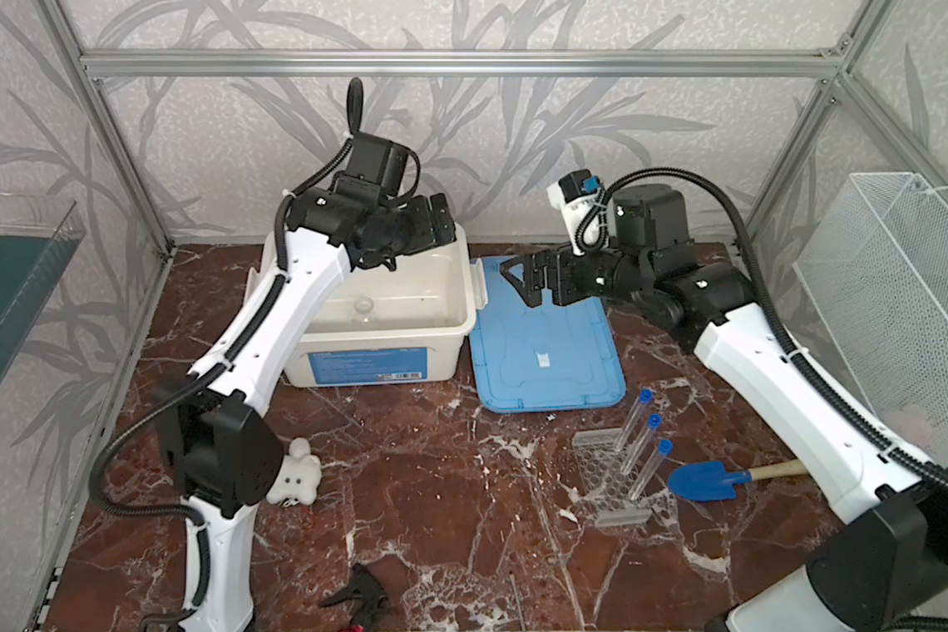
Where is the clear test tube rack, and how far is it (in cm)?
(603, 486), 91.2 cm
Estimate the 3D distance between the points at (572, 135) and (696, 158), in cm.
24.9
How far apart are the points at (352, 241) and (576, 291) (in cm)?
27.2
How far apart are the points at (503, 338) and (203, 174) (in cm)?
64.0
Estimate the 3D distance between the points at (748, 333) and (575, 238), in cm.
21.9
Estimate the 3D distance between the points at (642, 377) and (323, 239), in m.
0.676
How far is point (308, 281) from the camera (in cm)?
57.3
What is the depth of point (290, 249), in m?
0.585
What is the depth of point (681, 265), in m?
0.608
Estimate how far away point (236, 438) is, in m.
0.493
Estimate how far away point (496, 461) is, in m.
0.940
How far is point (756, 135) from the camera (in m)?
1.103
